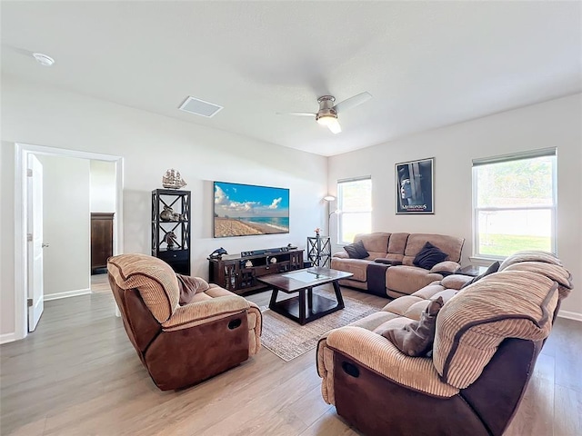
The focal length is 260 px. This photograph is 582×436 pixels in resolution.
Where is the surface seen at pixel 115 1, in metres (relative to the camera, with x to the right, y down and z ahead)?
(-1.23, -1.51, 1.78)

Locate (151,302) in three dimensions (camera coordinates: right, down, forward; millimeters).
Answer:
(-946, 576, 1729)

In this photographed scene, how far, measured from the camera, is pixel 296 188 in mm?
5578

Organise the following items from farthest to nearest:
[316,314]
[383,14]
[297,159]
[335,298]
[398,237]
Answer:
1. [297,159]
2. [398,237]
3. [335,298]
4. [316,314]
5. [383,14]

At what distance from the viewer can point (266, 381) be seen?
200 cm

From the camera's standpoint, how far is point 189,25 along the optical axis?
79.0 inches

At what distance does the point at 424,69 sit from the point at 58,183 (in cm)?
542

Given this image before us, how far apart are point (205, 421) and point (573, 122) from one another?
505cm

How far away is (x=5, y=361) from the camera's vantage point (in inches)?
89.3

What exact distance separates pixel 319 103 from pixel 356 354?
2741 millimetres

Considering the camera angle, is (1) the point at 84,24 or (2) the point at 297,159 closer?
(1) the point at 84,24

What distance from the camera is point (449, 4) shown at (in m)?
1.82

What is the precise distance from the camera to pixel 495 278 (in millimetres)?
1221

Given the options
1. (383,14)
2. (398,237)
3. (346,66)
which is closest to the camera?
(383,14)

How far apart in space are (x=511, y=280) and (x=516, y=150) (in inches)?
139

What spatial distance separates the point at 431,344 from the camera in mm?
1290

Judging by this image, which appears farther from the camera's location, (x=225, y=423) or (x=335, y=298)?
(x=335, y=298)

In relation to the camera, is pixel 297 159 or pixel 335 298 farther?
pixel 297 159

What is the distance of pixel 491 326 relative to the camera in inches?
38.6

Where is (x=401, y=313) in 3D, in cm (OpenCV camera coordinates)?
(96, 83, 221)

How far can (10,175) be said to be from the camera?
2.68 metres

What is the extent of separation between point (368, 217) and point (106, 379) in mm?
4851

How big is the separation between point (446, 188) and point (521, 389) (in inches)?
154
